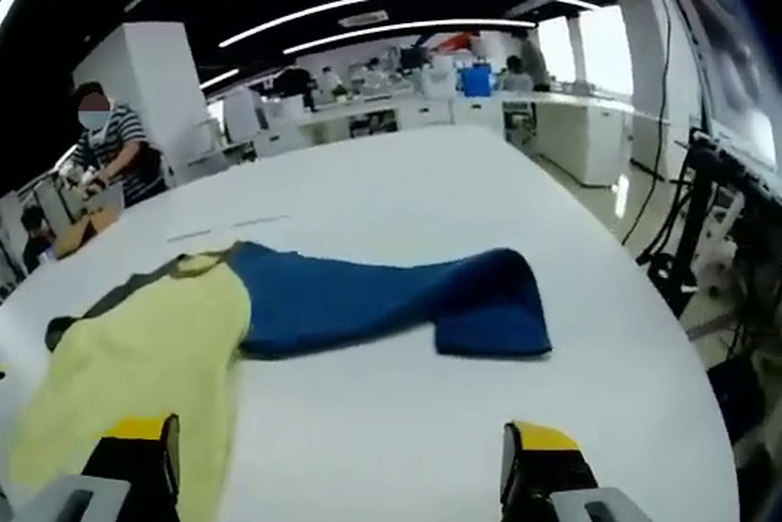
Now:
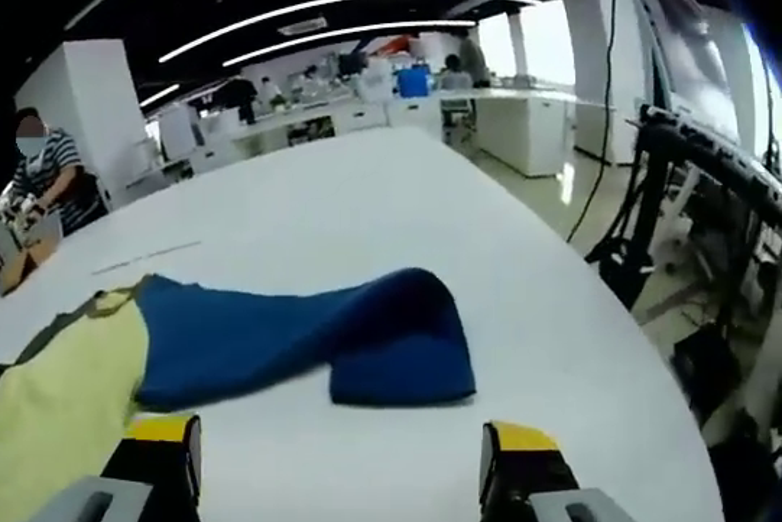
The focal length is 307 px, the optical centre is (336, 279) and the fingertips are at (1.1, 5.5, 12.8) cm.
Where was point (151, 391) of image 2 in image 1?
[258, 340]
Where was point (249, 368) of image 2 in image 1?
[359, 323]
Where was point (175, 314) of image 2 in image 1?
[275, 276]
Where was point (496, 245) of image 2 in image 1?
[564, 240]
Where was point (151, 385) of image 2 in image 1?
[257, 335]
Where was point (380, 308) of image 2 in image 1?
[477, 279]
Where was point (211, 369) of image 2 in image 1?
[321, 323]
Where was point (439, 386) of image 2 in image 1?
[524, 344]
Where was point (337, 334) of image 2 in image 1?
[439, 299]
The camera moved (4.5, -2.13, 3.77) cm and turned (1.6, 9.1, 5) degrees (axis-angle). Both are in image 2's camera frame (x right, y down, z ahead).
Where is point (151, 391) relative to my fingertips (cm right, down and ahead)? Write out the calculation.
In image 1: (258, 340)
Lens distortion: too large to triangulate
Estimated depth ≈ 19.5 cm
Right of the camera ≈ -14.3 cm
Down from the camera ≈ 8.6 cm
From the fingertips = (right, down, depth) - fingertips = (-14.3, 8.6, 19.5) - (1.1, 5.5, 12.8) = (-15.4, 3.1, 6.7) cm
Would the fingertips close on that exact spot? no
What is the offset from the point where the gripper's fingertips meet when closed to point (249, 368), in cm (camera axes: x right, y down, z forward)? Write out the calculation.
In image 1: (359, 323)
Lens distortion: too large to triangulate
Estimated depth ≈ 20.5 cm
Right of the camera ≈ -6.1 cm
Down from the camera ≈ 6.2 cm
From the fingertips = (right, down, depth) - fingertips = (-6.1, 6.2, 20.5) - (1.1, 5.5, 12.8) = (-7.2, 0.7, 7.7) cm
Would the fingertips close on that exact spot? no
